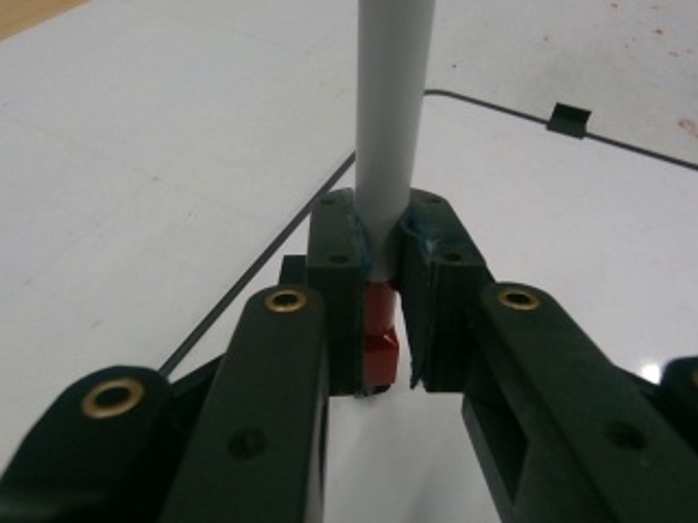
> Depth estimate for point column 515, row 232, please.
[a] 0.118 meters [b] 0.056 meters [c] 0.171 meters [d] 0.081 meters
[c]
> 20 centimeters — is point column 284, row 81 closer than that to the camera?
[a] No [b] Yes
[a]
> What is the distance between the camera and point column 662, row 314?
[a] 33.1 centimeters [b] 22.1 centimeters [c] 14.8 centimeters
[c]
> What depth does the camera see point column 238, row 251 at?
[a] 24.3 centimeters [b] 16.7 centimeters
[b]
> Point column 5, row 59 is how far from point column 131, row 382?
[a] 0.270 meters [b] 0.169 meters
[a]
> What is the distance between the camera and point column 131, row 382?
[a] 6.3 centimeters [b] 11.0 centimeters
[a]
